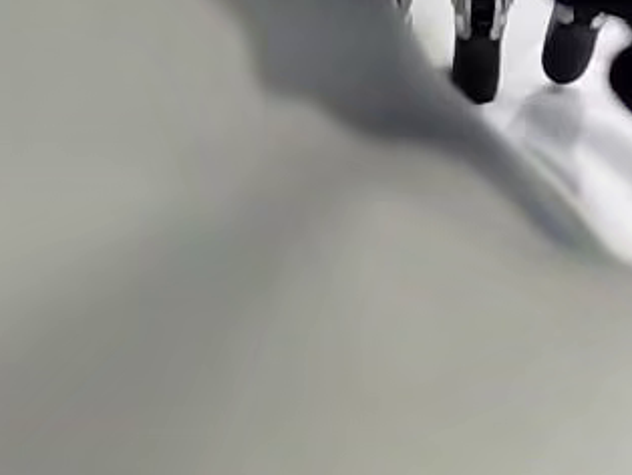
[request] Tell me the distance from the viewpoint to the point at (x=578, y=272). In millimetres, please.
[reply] About 71 mm from the camera.
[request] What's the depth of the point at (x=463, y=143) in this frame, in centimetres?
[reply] Close to 8.2 cm.
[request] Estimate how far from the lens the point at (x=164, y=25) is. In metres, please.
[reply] That's 0.077 m.
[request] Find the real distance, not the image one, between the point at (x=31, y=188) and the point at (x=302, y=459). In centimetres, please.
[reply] About 4.2 cm apart.
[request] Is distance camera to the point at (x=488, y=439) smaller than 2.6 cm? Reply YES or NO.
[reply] NO
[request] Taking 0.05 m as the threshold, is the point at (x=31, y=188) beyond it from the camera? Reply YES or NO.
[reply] YES
